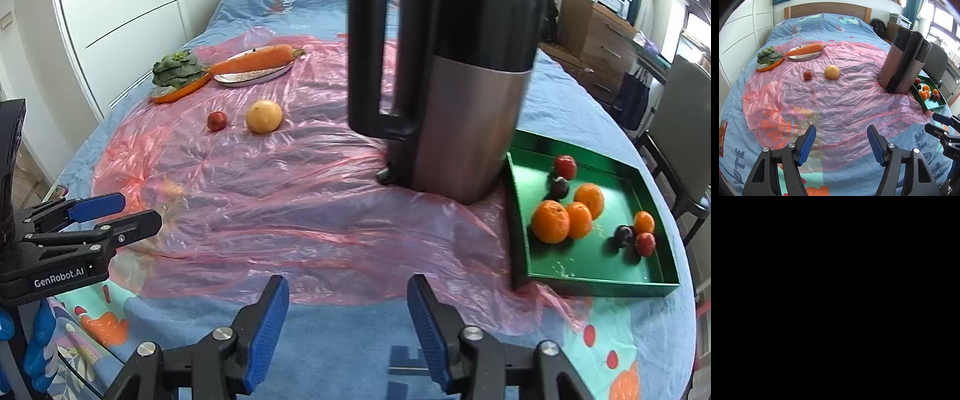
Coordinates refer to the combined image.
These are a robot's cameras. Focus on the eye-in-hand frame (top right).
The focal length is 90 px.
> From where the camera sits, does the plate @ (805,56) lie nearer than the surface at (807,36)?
yes
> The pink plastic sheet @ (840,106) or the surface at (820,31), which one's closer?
the pink plastic sheet @ (840,106)
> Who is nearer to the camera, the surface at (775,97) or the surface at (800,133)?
the surface at (800,133)
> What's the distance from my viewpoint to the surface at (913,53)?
14.8 cm
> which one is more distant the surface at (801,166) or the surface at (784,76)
the surface at (784,76)
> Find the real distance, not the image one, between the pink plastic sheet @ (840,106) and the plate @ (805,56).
31.8 cm
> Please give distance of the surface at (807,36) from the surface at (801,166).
92.4 cm
